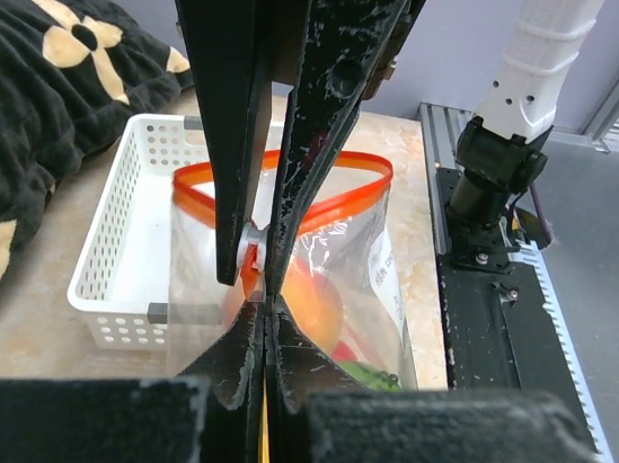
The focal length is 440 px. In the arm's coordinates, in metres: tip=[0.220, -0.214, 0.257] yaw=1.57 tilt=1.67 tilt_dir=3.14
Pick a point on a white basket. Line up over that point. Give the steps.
White basket: at (118, 284)
Going straight down, the gripper lands at: (266, 305)
Gap right in the image ≈ -0.150 m
Gap up in the image ≈ 0.206 m
Image right, in the arm's axes = (cos(yaw), sin(yaw)) = (cos(1.57), sin(1.57)) = (0.001, 1.000)
Image up, in the arm's axes = (-sin(yaw), cos(yaw)) = (-1.000, 0.001)
Move = gap right * image right + gap up * image up = -0.150 * (0.001, 1.000) + 0.206 * (-1.000, 0.001) = (-0.206, -0.150) m
Goal = tip + move = (0.220, -0.214) + (-0.206, -0.150) = (0.014, -0.364) m
Distance to move = sqrt((-0.206)^2 + (-0.150)^2) = 0.255 m
Already lined up (within 0.02 m)? 0.255 >= 0.02, so no
